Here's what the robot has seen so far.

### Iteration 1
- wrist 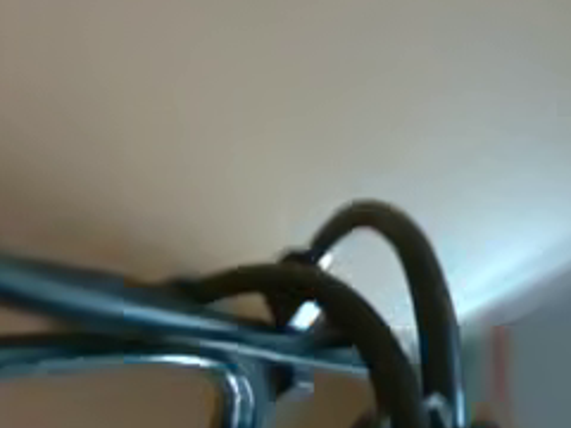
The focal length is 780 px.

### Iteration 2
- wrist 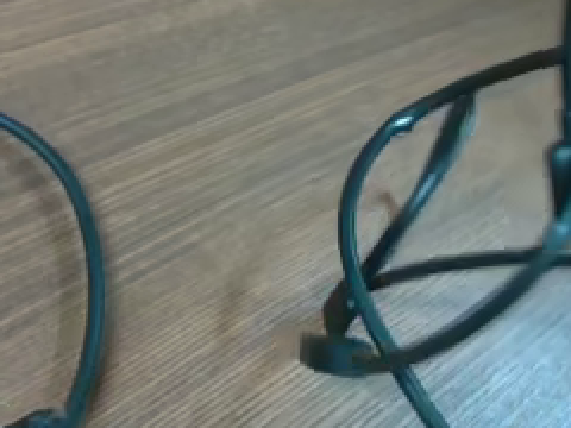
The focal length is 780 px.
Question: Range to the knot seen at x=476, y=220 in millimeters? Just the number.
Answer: 374

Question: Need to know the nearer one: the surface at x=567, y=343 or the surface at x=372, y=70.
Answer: surface at x=567, y=343

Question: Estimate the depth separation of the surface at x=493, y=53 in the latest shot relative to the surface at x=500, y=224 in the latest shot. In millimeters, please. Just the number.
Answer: 73

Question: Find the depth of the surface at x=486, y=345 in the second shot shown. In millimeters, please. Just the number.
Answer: 335

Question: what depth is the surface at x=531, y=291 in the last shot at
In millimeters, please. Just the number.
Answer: 357

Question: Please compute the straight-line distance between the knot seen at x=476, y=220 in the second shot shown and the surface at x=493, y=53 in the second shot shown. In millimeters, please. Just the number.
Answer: 129

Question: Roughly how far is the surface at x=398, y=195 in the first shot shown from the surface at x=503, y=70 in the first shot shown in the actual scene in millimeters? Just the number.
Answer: 171

